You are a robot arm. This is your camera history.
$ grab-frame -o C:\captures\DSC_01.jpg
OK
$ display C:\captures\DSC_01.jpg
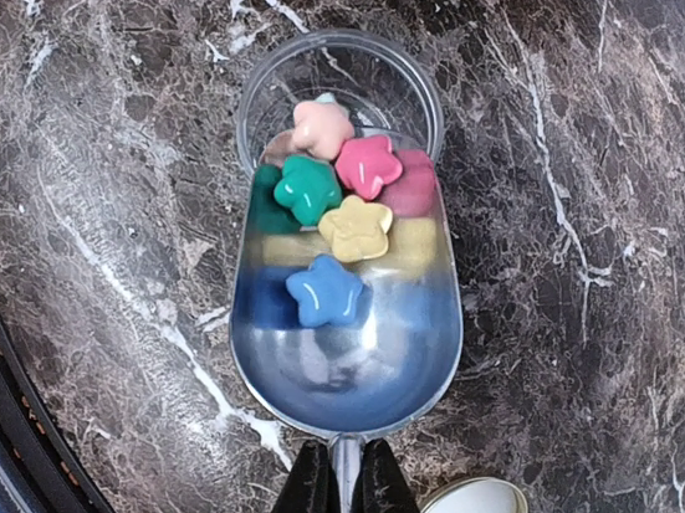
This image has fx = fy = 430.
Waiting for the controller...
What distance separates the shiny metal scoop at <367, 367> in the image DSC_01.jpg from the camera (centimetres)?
10.8cm
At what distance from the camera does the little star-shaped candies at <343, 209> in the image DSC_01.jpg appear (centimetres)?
13.1cm
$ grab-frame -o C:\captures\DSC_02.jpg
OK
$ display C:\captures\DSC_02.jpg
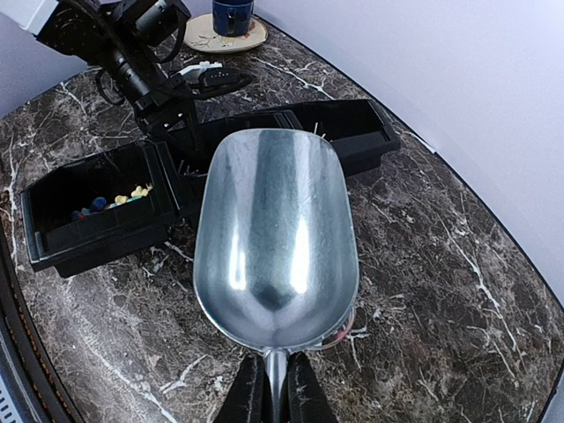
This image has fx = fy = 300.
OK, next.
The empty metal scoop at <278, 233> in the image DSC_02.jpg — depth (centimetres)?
11.5cm
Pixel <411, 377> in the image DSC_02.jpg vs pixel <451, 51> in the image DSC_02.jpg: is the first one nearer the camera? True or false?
true
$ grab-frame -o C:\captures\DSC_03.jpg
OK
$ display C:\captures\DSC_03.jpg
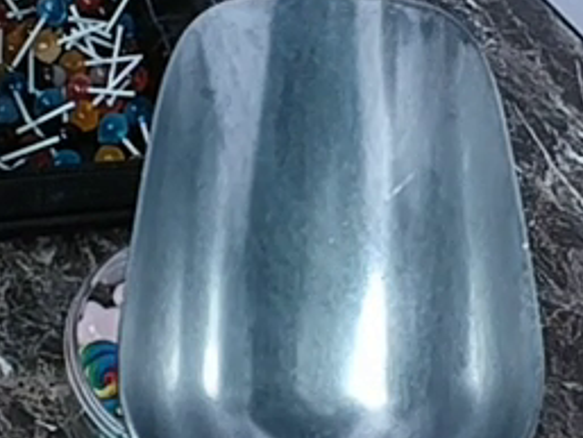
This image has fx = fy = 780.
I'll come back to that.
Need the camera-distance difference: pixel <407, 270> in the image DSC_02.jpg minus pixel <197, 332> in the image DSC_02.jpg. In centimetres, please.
7.5cm
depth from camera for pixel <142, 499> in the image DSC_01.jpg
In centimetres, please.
20.2cm
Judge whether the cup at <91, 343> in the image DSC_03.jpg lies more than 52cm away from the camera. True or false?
false
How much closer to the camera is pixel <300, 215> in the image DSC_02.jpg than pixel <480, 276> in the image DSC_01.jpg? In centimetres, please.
11.7cm
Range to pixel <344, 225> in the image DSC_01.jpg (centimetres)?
12.9cm
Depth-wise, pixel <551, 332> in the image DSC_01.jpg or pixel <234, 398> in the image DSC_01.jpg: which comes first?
pixel <234, 398> in the image DSC_01.jpg
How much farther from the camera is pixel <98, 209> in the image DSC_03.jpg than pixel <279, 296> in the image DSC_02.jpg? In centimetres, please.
19.3cm
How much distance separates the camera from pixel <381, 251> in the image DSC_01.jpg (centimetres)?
12.5cm
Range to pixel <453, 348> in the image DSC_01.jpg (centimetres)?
10.0cm
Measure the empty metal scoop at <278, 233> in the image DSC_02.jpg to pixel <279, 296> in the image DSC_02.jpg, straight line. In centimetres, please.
2.4cm
